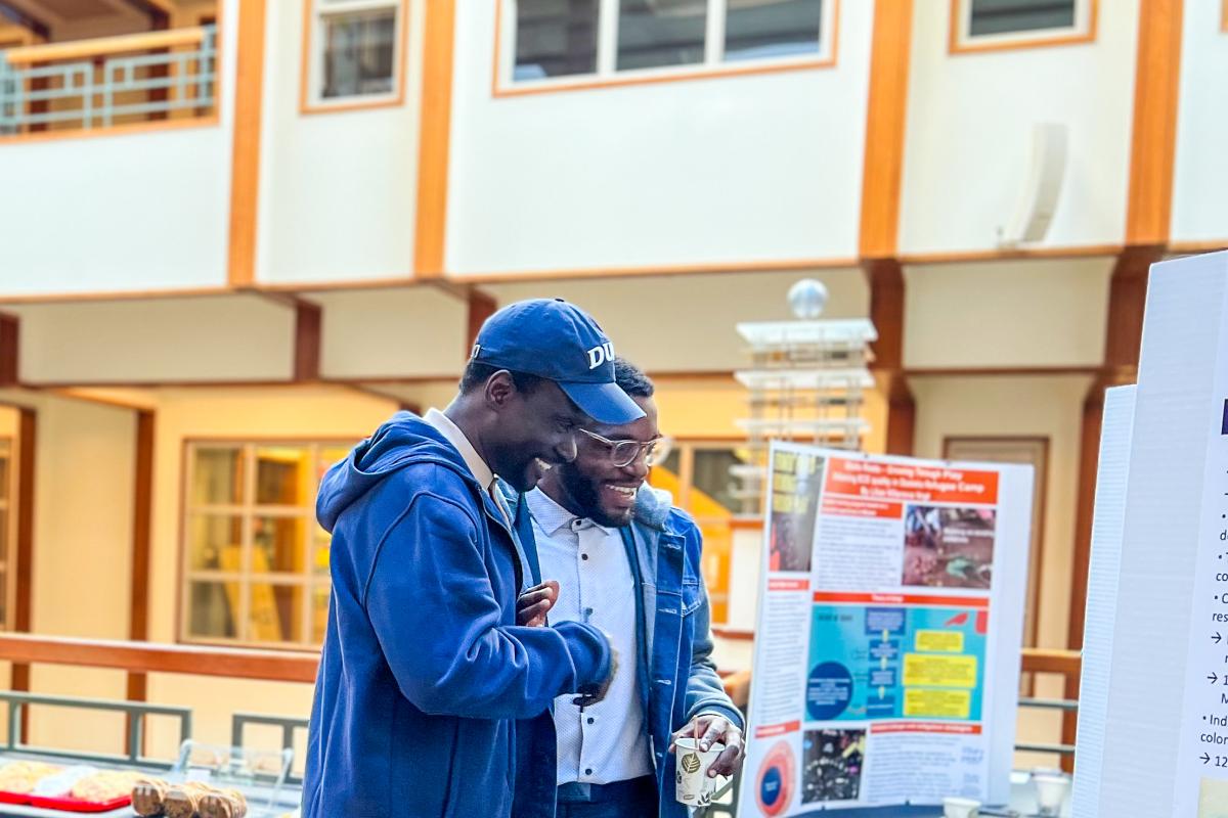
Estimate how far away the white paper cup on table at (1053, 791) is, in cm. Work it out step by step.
Endpoints: (1050, 770), (1050, 817)
Physical span ≈ 13.0 cm
Apparent span = 817 - 770 = 47 px
Focal length ≈ 1040 px
Depth = focal length × physical span / apparent span = 1040 × 13.0 / 47 = 287.7 cm
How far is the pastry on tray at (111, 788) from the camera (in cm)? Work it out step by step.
Endpoints: (72, 787), (132, 790)
Physical span ≈ 14.5 cm
Apparent span = √((132 - 72)² + (790 - 787)²) = 60 px
Depth = focal length × physical span / apparent span = 1040 × 14.5 / 60 = 251.3 cm
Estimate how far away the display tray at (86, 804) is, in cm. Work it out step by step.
Endpoints: (29, 804), (130, 804)
Physical span ≈ 23.2 cm
Apparent span = 130 - 29 = 101 px
Depth = focal length × physical span / apparent span = 1040 × 23.2 / 101 = 238.9 cm
